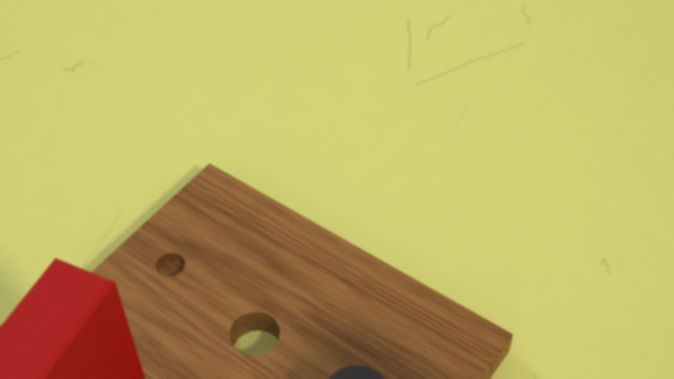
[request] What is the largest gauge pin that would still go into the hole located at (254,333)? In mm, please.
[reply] 13mm
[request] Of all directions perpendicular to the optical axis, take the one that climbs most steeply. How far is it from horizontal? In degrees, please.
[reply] 41°
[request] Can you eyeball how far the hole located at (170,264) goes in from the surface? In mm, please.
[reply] 4mm
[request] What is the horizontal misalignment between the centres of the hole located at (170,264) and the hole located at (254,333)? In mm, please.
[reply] 33mm
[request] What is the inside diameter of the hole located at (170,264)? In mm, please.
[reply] 8mm
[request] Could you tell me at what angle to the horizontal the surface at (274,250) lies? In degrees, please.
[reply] 0°
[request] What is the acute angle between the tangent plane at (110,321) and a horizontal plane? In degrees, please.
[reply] 90°
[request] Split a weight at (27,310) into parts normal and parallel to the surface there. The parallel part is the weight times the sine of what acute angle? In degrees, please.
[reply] 0°
